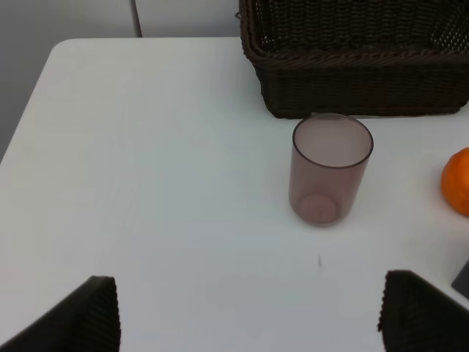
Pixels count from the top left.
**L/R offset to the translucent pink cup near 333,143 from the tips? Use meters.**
Roughly 0.08 m to the right for the translucent pink cup near 333,143.

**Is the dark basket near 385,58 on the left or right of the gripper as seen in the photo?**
Right, as far as I can tell.

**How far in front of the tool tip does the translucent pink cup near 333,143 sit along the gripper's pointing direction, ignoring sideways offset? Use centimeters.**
Around 28 cm forward.

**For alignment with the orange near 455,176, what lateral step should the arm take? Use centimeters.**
21 cm to the right, approximately.

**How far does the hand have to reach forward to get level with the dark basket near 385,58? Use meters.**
Looks like 0.36 m.

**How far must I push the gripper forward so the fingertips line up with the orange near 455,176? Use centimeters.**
Approximately 30 cm.

